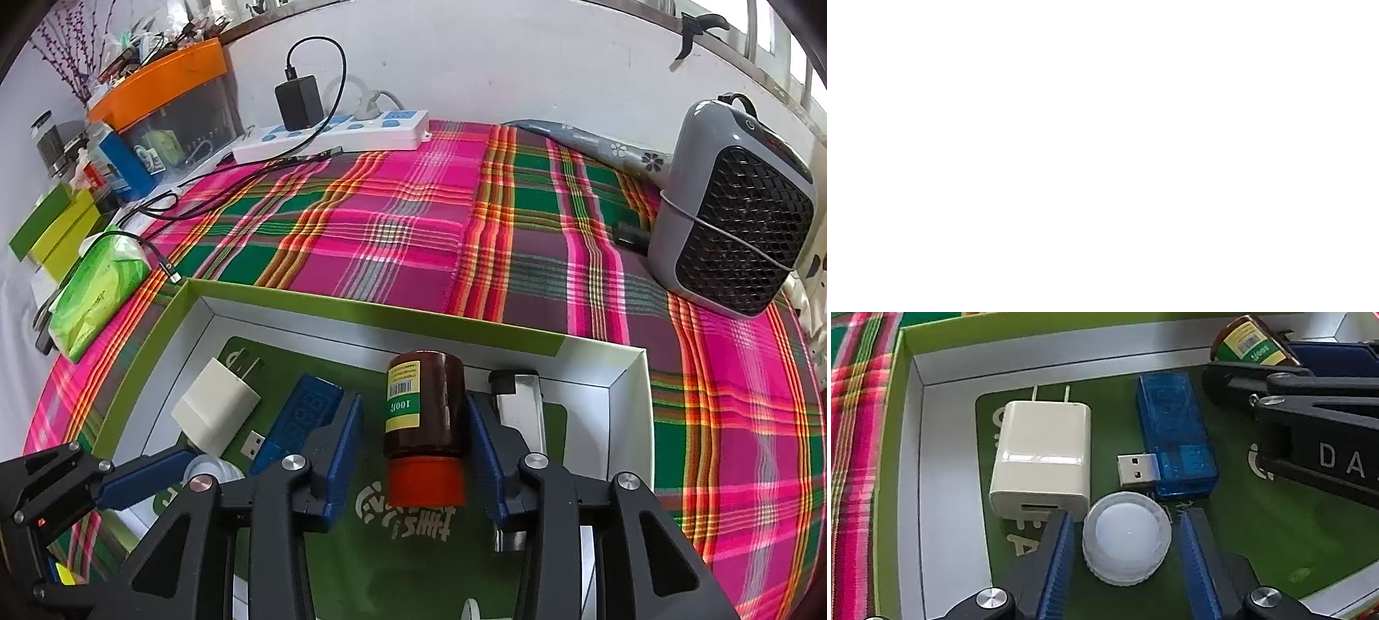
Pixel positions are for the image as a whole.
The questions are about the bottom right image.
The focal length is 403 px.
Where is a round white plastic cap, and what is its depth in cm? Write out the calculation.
Location: (1125, 538)
Edges: (1082, 533), (1169, 546)
Size in pixels = √((1169 − 1082)² + (546 − 533)²) = 88 px
Real size ≈ 2.7 cm
Depth = focal length × real size / size in pixels = 403 × 2.7 / 88 = 12.4 cm
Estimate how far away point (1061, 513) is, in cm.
11.3
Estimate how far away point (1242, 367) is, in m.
0.144
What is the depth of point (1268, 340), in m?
0.161
